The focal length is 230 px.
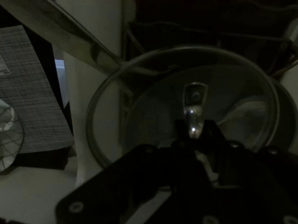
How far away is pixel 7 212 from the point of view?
24.17 inches

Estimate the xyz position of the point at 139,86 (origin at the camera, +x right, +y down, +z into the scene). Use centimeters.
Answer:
(-0.9, -2.5, 21.7)

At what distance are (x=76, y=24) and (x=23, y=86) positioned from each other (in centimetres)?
41.3

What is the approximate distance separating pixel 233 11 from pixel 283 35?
7.3 cm

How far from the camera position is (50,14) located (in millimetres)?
164

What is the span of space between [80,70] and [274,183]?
27.2 cm

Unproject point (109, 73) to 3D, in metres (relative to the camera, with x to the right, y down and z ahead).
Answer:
(-0.035, -0.035, 0.205)

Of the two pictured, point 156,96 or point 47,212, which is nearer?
point 156,96

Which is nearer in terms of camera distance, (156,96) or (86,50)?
(86,50)

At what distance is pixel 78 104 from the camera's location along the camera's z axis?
0.34 m

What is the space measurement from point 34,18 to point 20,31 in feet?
1.12

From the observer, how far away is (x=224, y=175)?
12.7cm

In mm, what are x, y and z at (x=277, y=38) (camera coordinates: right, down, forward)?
(158, -90, 277)

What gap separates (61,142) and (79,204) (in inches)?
22.63

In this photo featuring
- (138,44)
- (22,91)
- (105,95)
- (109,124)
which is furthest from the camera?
(22,91)

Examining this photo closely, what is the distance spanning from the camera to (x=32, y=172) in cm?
68.5

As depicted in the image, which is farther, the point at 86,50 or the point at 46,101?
the point at 46,101

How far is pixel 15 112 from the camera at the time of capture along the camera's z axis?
0.56 m

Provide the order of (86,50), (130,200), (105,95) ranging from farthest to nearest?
1. (105,95)
2. (86,50)
3. (130,200)

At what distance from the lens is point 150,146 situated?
0.12 meters

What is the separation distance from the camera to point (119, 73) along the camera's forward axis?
203 mm

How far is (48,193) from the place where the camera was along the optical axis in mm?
655

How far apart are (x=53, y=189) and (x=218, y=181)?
64.7cm
